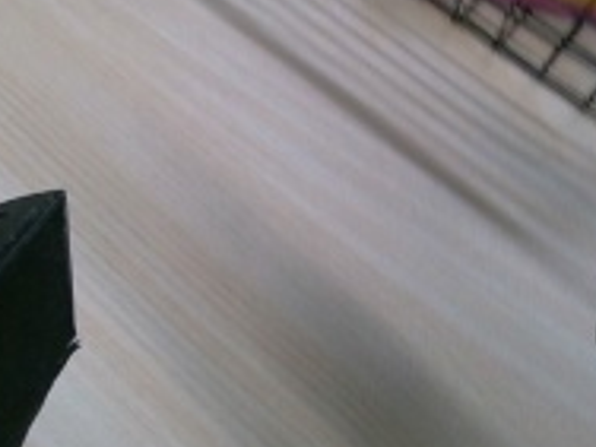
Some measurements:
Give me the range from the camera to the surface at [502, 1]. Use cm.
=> 18.2 cm
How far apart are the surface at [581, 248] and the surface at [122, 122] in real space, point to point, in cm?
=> 11.8 cm
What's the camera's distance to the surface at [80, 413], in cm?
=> 15.9 cm
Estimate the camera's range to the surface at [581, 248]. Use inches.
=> 6.6 in
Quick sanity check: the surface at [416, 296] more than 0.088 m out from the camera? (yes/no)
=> Yes
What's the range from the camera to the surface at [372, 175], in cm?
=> 17.3 cm
